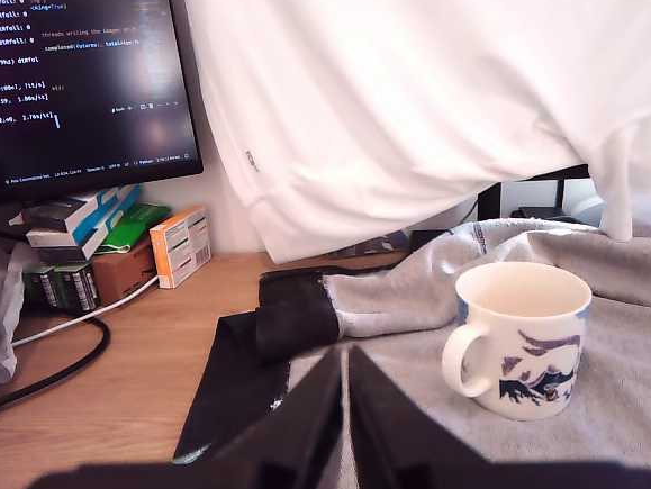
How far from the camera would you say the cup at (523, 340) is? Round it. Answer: ~30 cm.
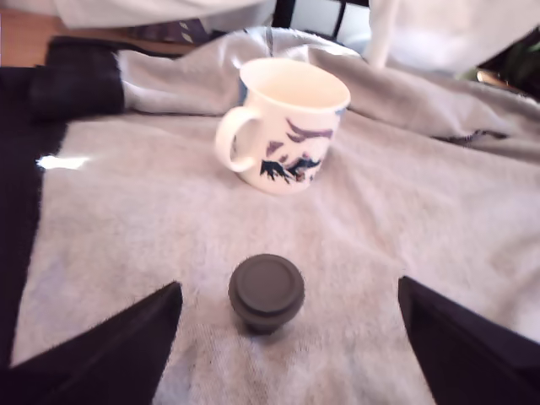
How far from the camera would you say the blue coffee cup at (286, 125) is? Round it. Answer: ~25 cm.
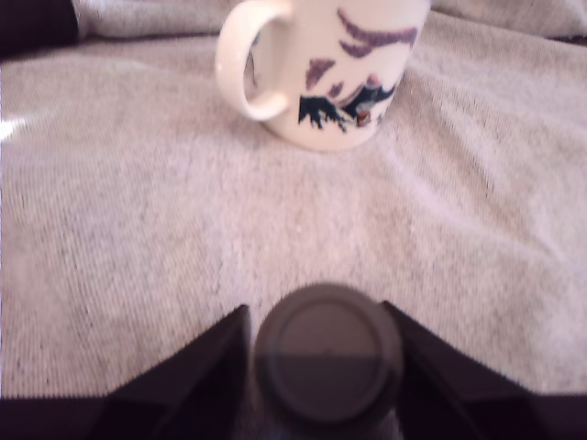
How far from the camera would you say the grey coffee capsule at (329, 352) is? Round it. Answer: ~10 cm.
